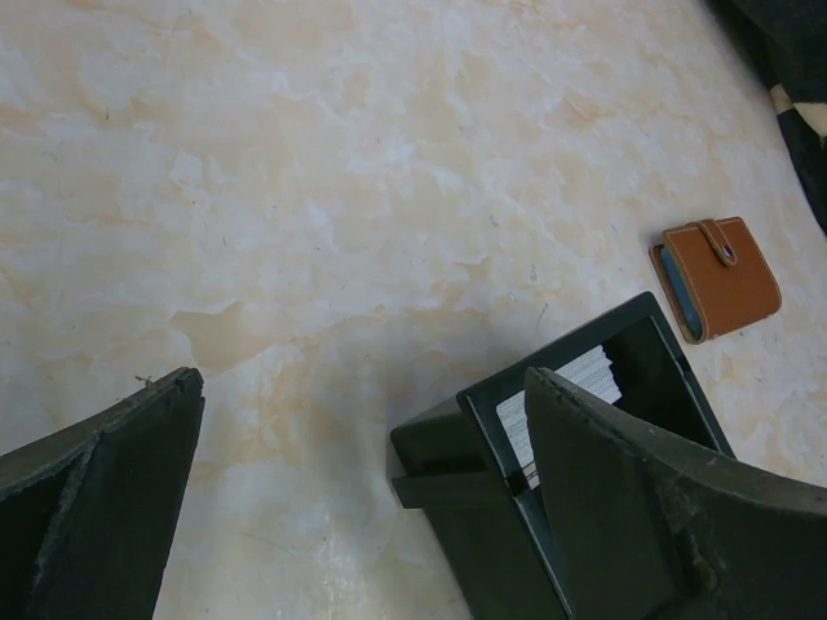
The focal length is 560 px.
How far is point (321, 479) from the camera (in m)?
0.236
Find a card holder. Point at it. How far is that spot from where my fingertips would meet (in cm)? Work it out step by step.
Where the fingertips would meet: at (361, 382), depth ≈ 14.9 cm
Card holder: at (716, 277), depth ≈ 38.1 cm
Ahead = object depth − fingertip depth = 38.1 − 14.9 = 23.2 cm
Right of the fingertips ≈ 24.4 cm
Down from the fingertips ≈ -4.2 cm
Distance = √(ahead² + right² + down²) = √(23.2² + 24.4² + (-4.2)²) = 33.9 cm
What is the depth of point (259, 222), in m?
0.260
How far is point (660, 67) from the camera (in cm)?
47.6
